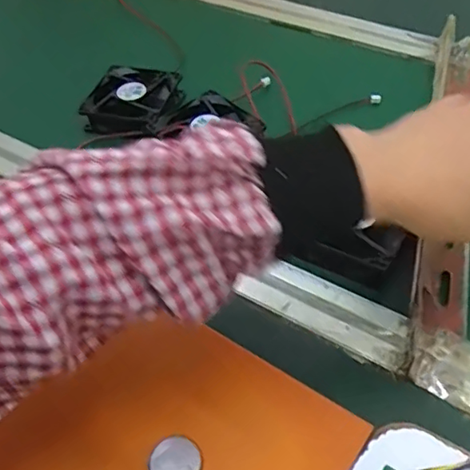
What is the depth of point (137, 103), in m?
0.548
